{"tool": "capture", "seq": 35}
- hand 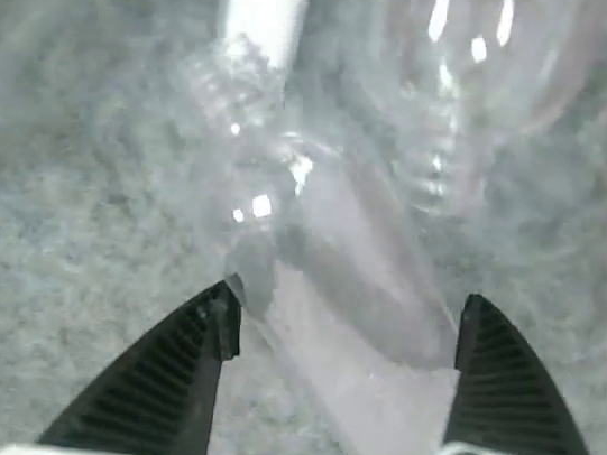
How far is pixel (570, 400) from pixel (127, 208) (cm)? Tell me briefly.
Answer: Roughly 15.8 cm in a straight line.
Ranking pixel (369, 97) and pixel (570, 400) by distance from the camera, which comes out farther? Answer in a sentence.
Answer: The farther one is pixel (570, 400).
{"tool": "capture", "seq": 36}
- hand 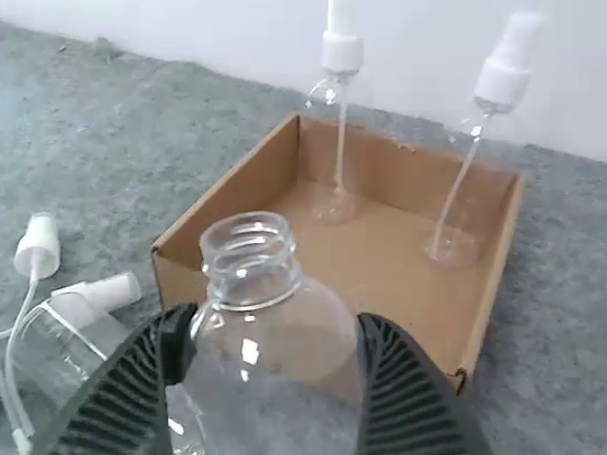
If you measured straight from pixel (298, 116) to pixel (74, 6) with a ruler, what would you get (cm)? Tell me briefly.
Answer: ~32.5 cm
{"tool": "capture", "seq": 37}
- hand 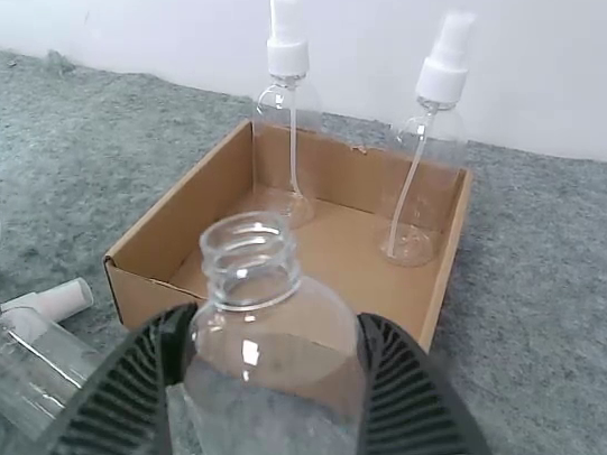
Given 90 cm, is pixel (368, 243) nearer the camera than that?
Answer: yes
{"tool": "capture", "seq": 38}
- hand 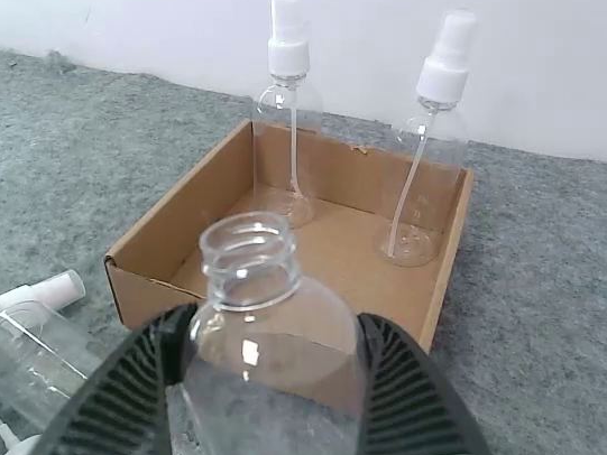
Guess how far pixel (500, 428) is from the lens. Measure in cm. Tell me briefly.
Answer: Roughly 23.4 cm from the viewpoint.
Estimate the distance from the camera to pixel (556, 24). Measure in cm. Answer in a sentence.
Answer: It's roughly 36.3 cm from the lens.
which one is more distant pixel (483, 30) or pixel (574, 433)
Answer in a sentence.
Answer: Pixel (483, 30) is more distant.
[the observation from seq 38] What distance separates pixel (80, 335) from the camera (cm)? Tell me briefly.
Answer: 25.1 cm.
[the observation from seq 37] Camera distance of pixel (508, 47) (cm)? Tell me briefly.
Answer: Roughly 46.5 cm from the viewpoint.
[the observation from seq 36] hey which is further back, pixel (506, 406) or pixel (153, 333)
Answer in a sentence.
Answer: The farther one is pixel (506, 406).
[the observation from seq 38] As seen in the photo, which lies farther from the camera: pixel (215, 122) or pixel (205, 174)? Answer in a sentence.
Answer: Pixel (215, 122) is deeper.
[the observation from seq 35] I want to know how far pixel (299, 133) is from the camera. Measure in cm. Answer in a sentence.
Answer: It's 13.0 cm away.
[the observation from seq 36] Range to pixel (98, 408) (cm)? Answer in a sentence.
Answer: It's roughly 8.8 cm from the lens.
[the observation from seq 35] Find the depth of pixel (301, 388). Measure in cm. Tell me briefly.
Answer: Looks like 17.1 cm.
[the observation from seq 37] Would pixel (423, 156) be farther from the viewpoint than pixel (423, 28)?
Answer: no
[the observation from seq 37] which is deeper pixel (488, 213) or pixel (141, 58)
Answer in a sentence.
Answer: That would be pixel (141, 58).
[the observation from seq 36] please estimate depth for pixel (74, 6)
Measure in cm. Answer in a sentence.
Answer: Pixel (74, 6) sits about 50.0 cm away.
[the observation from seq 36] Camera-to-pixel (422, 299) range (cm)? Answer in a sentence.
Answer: The depth is 28.8 cm.
